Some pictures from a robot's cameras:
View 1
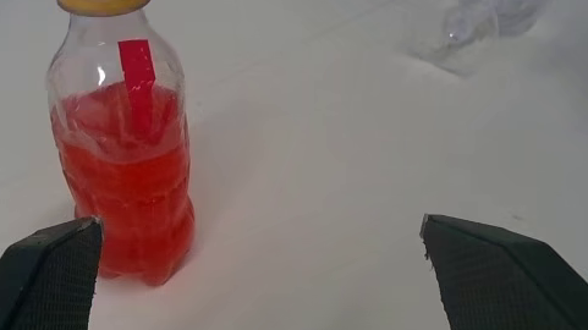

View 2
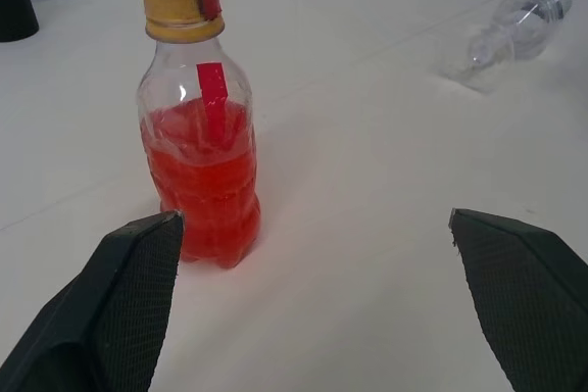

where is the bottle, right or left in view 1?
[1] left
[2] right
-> [1] left
